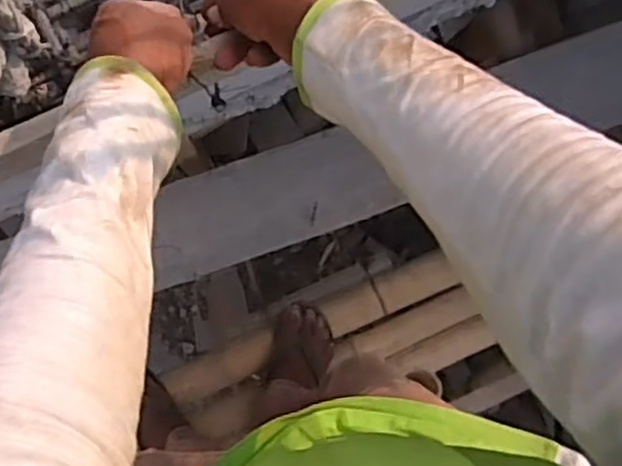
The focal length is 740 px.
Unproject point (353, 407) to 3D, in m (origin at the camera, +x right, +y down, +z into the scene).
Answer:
(0.028, 0.126, 0.559)

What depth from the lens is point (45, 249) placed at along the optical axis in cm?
34.5

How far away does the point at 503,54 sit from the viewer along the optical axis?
1339mm

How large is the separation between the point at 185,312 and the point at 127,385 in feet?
3.234

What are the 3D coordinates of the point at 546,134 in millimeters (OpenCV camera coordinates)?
(99, -43, 323)

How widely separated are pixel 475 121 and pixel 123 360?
20.1 centimetres

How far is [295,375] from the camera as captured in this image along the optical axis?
135.4cm

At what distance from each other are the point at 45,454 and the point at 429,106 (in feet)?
0.763

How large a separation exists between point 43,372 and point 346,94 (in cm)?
20.8

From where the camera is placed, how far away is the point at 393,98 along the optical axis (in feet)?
1.214

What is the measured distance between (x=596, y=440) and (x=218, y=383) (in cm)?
109.4

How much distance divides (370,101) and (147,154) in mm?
125

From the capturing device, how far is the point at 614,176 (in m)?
0.303

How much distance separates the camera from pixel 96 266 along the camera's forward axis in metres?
0.340

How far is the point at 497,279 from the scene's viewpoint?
1.113ft

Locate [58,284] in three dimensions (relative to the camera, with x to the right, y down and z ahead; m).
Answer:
(-0.117, 0.023, 0.333)

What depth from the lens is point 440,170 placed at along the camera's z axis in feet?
1.152

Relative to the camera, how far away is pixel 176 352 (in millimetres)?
1327

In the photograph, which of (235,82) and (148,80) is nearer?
(148,80)
